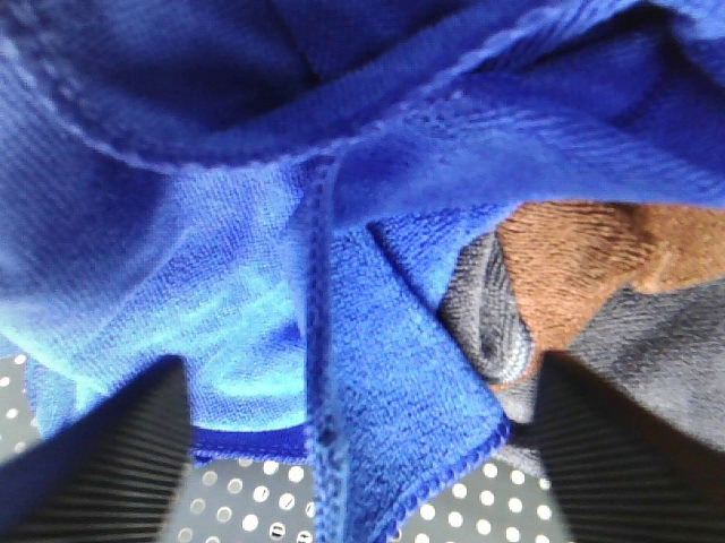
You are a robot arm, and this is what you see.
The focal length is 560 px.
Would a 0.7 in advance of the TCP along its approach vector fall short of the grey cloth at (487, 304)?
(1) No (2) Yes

(2)

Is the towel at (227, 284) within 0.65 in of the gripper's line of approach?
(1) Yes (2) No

(2)

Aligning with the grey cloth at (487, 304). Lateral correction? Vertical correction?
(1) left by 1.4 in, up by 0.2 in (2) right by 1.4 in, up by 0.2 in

(2)

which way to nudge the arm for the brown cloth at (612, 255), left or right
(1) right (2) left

(1)

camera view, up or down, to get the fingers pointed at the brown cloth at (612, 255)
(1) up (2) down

(1)

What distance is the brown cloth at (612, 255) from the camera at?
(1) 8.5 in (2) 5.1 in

(2)

